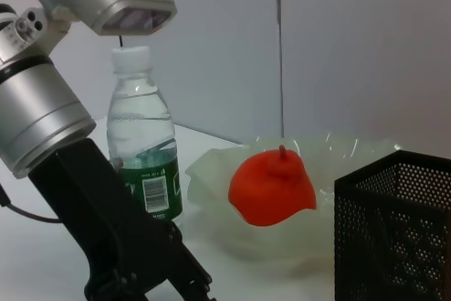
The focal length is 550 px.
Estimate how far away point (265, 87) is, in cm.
70.1
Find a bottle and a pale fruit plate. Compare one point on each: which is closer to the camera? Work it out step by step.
Bottle: pixel (142, 147), depth ≈ 46.6 cm
Pale fruit plate: pixel (328, 156), depth ≈ 58.8 cm
Compare the depths: 46.6 < 58.8
Closer to the camera: bottle
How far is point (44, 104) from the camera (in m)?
0.302
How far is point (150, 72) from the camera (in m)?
0.466
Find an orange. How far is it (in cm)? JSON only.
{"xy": [271, 188], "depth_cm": 50.0}
